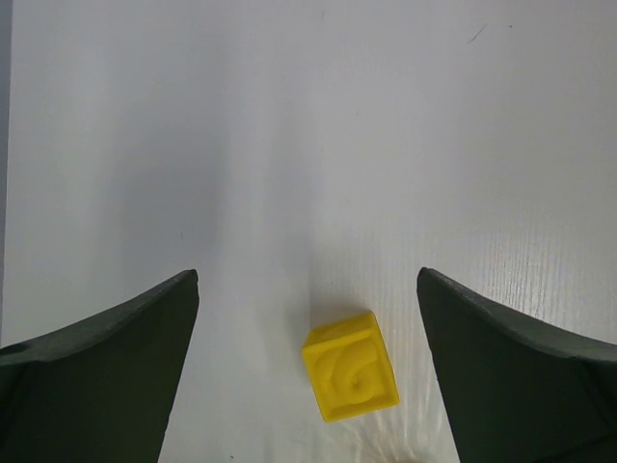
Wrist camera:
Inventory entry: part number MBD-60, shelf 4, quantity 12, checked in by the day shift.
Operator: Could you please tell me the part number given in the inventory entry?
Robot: MBD-60
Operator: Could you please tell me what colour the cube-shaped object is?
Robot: Yellow
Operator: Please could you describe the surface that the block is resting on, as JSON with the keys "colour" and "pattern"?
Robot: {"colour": "pale grey", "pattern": "plain"}
Operator: Tell me the distance between the small yellow plastic cube located at (x=351, y=378) and the surface at (x=446, y=75). Report lengths in centimetres. Just the number.
Robot: 23.8
Operator: What's the z-distance of the surface at (x=191, y=48) from the camera? Report lengths in centimetres. Just the number.
Robot: 32.4
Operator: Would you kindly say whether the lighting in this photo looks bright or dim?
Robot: Fairly dim
Operator: What's the depth to the surface at (x=386, y=267)? Report lengths in centimetres. Just the number.
Robot: 30.0
Operator: How far does the camera sit from the small yellow plastic cube located at (x=351, y=378)? Report lengths in centimetres. Just the number.
Robot: 25.3
